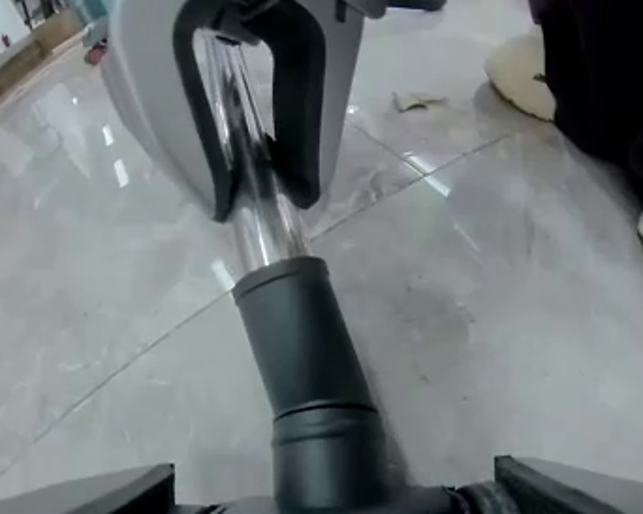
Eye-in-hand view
Please report the distance between the lens and the chrome wand at (254,198).
=> Somewhere near 12.2 cm.
Does the camera see the point at (448,208) from a shorter distance than the point at (378,159)?
=> Yes.
What's the camera depth reading for the point at (487,128)?
=> Looks like 23.2 cm.
Work out how far the point at (561,160) is from the camera's viewpoint.
=> 20.8 cm from the camera.
